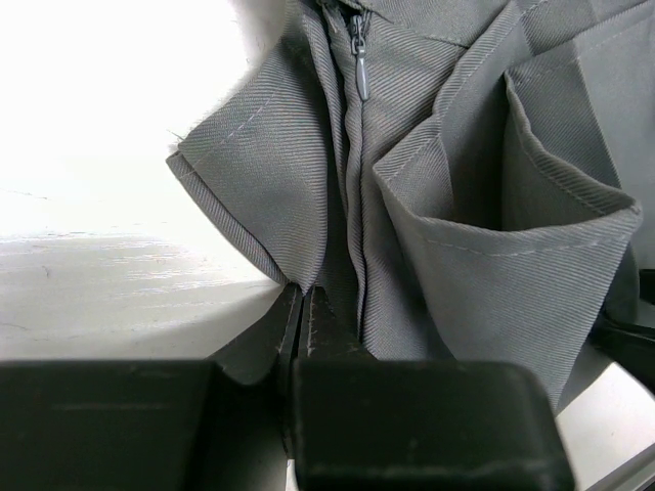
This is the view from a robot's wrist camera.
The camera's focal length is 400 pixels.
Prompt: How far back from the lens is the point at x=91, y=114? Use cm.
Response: 11 centimetres

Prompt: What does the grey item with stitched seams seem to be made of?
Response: It seems to be made of woven fabric.

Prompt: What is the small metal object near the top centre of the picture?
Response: A zipper pull

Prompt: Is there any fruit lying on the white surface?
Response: No, there isn't.

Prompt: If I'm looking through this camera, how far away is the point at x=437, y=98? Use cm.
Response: 14 centimetres

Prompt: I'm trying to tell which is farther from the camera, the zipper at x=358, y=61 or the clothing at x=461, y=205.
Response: The clothing

